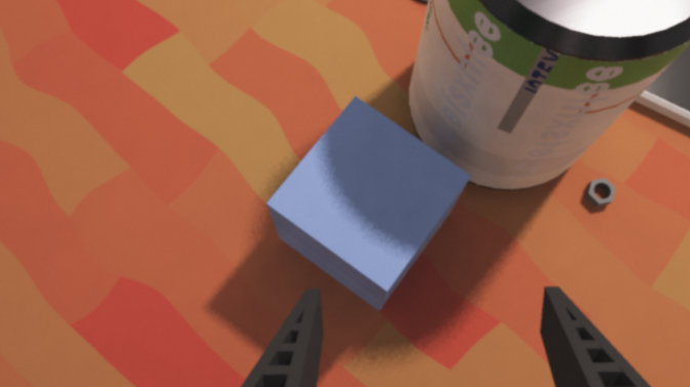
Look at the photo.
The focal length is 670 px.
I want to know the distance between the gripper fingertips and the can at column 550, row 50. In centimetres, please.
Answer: 8.3
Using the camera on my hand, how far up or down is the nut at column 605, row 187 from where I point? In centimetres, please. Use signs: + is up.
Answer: 0.7
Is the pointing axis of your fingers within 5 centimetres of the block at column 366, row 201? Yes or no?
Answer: Yes
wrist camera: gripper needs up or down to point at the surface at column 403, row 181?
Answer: up
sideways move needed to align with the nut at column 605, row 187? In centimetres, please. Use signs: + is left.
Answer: -7.1
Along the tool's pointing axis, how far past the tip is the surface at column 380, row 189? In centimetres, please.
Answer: 2.5
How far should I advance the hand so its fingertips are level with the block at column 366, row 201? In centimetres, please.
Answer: 2.2
